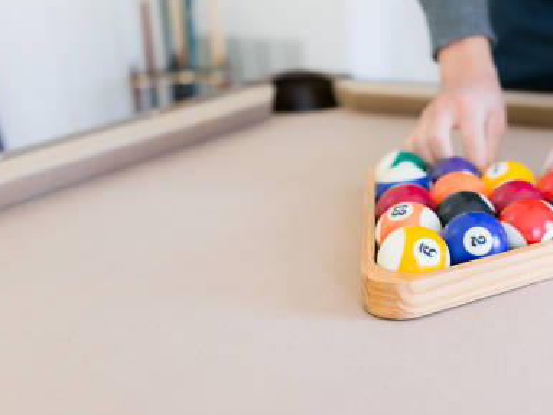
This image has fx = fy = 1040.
Check whether the blue billiard ball at pixel 474,237 measures more than 7.9 cm from side to side.
[1] No
[2] Yes
1
How long is the pool ball at pixel 413,250, measured along its longest visible side?
[1] 3.5 cm
[2] 6.0 cm
[3] 2.0 cm
2
How far does the red billiard ball at pixel 530,221 sit from the blue billiard ball at pixel 474,237?
[1] 4.6 cm
[2] 3.2 cm
[3] 6.6 cm
3
From the camera, how far is the red billiard ball at pixel 530,221?
[1] 94.6 cm
[2] 46.1 cm
[3] 22.5 cm
1
how far away is the blue billiard ball at pixel 474,237 from the camera in this shot
[1] 197.0 cm
[2] 91.0 cm
[3] 19.4 cm
[4] 42.1 cm
2
